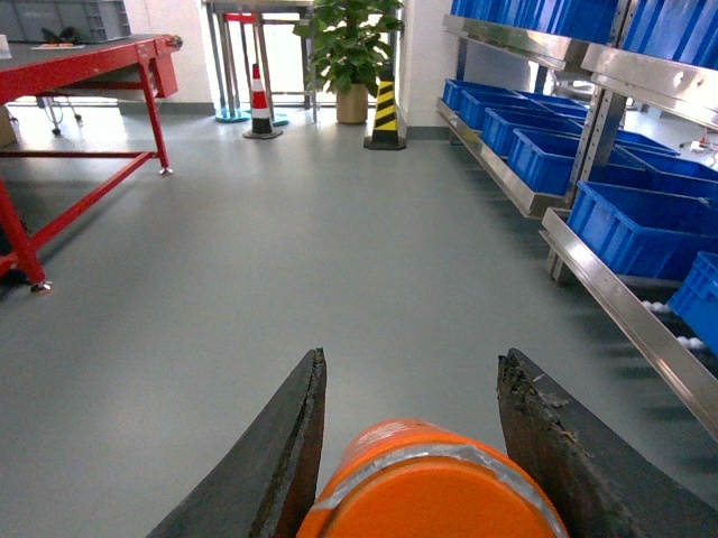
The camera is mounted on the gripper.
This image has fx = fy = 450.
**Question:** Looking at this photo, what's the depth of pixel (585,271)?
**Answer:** 149.1 centimetres

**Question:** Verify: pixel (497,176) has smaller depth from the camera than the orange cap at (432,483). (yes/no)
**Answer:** No

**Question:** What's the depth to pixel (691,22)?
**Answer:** 108.9 centimetres

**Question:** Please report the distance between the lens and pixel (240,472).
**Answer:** 6.5 centimetres

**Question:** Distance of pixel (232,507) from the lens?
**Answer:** 6.2 centimetres

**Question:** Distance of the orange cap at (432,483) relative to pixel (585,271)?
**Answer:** 159.6 centimetres

